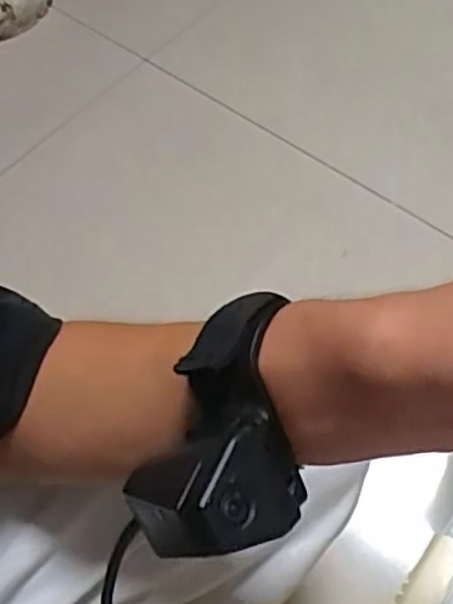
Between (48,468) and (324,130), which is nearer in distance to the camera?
(48,468)

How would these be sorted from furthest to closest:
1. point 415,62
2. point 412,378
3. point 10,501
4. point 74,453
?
point 415,62 > point 10,501 > point 74,453 > point 412,378

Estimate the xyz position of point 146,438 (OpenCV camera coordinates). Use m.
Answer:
(-0.030, 0.053, 0.292)

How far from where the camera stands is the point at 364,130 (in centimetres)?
100.9

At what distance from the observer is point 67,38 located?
1.11 meters

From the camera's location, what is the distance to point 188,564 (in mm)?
406

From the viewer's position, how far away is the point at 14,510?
0.41 m

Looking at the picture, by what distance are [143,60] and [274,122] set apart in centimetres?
23.0

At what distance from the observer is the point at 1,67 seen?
3.644 feet

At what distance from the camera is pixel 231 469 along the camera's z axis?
215mm

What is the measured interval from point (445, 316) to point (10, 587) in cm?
31.6

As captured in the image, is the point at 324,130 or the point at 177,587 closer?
the point at 177,587

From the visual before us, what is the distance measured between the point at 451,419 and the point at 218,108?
867 millimetres

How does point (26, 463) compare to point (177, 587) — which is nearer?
point (26, 463)

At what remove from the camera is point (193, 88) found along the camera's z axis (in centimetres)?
103.4

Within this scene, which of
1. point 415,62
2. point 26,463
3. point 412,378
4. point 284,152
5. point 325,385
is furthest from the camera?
point 415,62

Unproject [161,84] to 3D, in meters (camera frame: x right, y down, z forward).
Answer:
(-0.100, -0.337, 1.055)

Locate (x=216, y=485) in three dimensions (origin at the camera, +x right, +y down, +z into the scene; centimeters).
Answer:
(-0.2, 5.2, 21.2)

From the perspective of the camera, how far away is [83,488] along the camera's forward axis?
15.77 inches

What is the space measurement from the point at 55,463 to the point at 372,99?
2.767 ft

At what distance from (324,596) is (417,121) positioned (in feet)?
2.14

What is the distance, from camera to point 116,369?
0.32m
